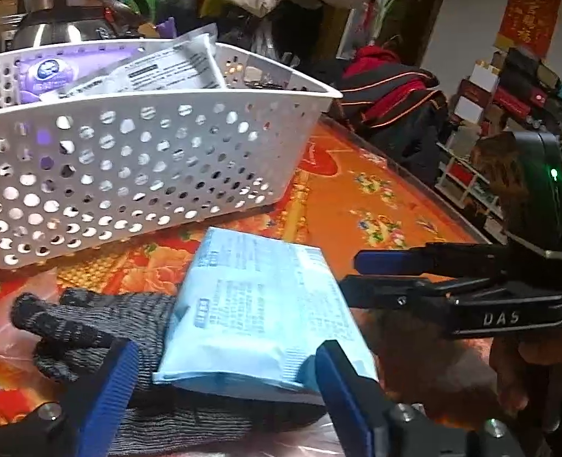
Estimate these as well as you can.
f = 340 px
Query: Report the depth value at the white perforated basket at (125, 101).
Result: 0.170 m
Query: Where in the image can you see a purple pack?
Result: (60, 68)
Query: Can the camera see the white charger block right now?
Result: no
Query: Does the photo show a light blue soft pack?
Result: yes
